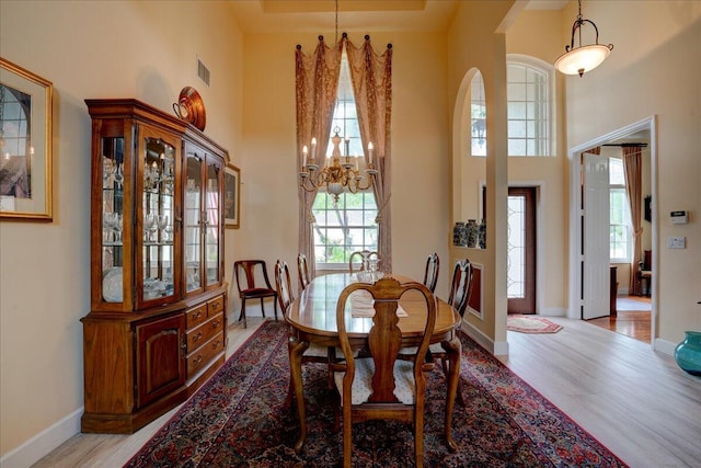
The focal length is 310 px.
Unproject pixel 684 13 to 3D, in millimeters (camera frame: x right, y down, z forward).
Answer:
(3264, -2155, 3076)

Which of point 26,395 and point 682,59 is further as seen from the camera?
point 682,59

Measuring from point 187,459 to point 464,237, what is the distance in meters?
3.62

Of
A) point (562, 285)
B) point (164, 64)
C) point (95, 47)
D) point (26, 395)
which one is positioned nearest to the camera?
point (26, 395)

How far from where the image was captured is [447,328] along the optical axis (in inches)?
66.0

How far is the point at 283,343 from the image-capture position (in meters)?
3.52

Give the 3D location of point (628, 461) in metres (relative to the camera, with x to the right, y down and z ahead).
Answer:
(1.49, 1.22, 1.69)

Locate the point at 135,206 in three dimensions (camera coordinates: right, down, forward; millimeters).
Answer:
(-1380, -176, 2016)

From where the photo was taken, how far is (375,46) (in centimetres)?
479

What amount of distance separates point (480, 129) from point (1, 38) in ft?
16.4

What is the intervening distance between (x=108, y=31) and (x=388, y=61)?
357cm

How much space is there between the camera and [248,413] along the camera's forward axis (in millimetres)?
2129

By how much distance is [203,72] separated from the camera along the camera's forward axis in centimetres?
362

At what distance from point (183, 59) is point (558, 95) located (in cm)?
504

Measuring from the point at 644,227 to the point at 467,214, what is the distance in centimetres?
494

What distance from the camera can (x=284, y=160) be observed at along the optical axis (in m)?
4.76

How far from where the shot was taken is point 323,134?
15.3ft

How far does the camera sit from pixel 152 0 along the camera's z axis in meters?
2.71

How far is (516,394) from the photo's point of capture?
2.39 m

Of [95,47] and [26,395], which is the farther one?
[95,47]

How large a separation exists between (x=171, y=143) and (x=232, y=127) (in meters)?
2.31

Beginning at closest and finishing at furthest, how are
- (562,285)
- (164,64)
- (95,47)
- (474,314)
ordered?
(95,47)
(164,64)
(474,314)
(562,285)

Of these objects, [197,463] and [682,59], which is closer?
[197,463]
